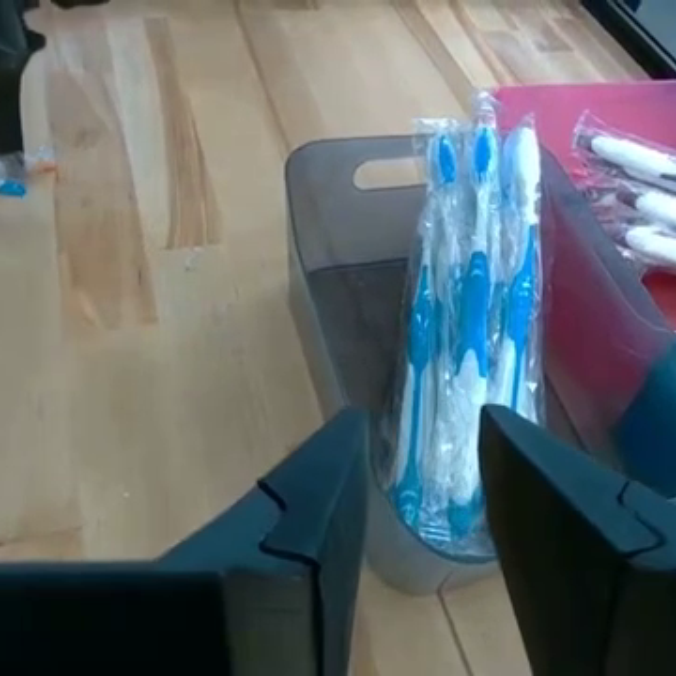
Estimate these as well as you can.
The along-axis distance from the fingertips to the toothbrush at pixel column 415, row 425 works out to 12.6 cm.
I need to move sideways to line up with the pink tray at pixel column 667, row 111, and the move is 18.8 cm right.
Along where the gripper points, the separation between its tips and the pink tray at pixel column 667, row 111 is 35.3 cm.
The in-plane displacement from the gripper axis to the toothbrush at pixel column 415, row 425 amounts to 0.4 cm right and 6.7 cm down.
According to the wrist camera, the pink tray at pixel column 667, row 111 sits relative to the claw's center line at 5.1 cm up.
